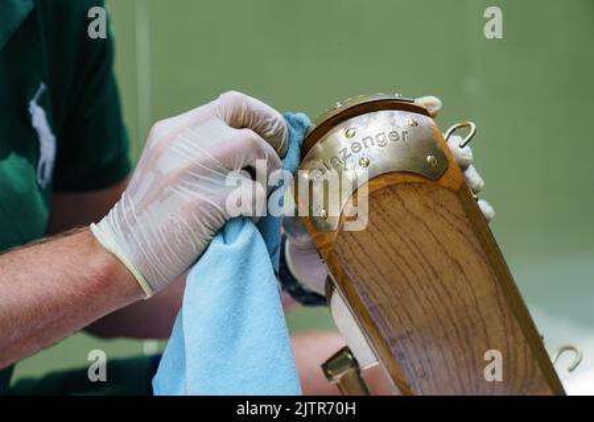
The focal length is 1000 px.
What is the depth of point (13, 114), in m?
1.107
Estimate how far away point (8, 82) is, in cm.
109.9
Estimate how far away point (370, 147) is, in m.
0.788
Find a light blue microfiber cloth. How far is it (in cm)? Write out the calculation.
Location: (235, 311)
Opposite edges: (211, 393), (291, 114)
Span in the image = sqrt((291 - 211)**2 + (393 - 114)**2) = 290 px
Real span ~ 22.0 cm
Depth = focal length * real span / span in the image = 1000 * 22.0 / 290 = 75.9 cm
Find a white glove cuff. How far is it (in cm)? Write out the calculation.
Location: (120, 256)
Opposite edges: (93, 224), (152, 294)
Span in the image = sqrt((152 - 93)**2 + (294 - 224)**2) = 92 px
Real span ~ 7.8 cm
Depth = focal length * real span / span in the image = 1000 * 7.8 / 92 = 84.8 cm
